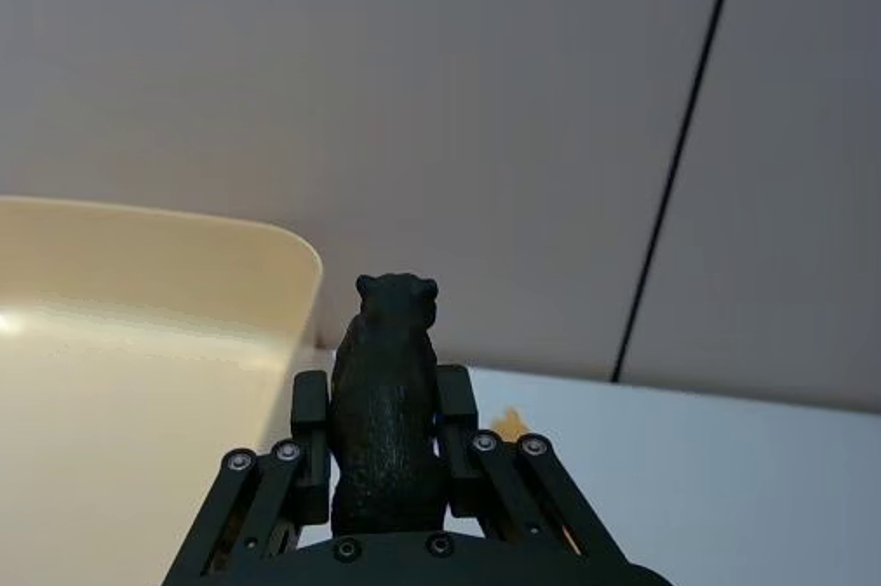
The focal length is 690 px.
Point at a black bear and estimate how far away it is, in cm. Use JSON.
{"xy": [392, 489], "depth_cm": 14.2}
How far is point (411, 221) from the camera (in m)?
0.387
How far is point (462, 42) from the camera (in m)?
0.337
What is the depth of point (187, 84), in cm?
36.2
